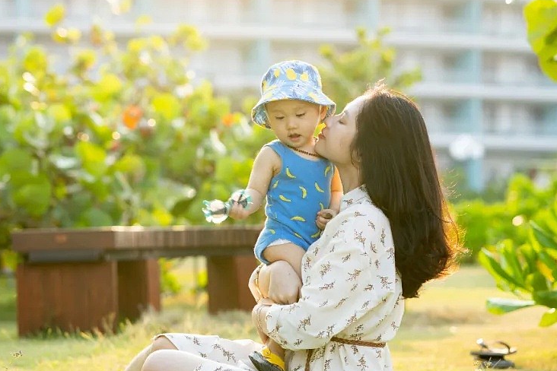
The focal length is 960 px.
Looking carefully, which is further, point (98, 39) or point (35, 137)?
point (98, 39)

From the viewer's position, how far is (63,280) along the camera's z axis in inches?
212

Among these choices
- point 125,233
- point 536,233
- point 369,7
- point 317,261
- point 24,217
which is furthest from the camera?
point 369,7

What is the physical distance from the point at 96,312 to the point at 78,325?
0.39 ft

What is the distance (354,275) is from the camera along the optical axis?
2.66 m

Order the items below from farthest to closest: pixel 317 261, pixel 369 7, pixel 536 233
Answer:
pixel 369 7 > pixel 536 233 > pixel 317 261

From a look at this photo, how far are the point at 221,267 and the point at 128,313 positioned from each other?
707mm

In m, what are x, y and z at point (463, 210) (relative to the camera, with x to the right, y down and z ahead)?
(2.07, 0.29, 10.86)

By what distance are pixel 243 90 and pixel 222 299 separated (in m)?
27.9

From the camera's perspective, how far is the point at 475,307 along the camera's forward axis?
701 cm

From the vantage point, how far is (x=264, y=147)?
3.05 metres

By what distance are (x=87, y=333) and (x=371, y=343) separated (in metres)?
2.74

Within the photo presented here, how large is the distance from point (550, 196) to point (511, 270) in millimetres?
7988

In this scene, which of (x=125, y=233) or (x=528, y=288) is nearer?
(x=528, y=288)

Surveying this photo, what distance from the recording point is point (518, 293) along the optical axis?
4.38 m

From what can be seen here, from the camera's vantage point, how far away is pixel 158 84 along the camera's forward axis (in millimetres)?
8757

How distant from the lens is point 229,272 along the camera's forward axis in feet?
20.3

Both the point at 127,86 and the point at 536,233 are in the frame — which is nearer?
the point at 536,233

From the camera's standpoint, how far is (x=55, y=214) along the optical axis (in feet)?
21.0

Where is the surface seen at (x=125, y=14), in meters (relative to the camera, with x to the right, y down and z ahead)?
(-5.76, -6.42, 36.13)

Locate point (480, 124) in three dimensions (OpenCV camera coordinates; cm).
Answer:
(848, -257, 4062)

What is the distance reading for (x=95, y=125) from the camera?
676 centimetres

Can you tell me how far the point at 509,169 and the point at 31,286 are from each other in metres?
38.1
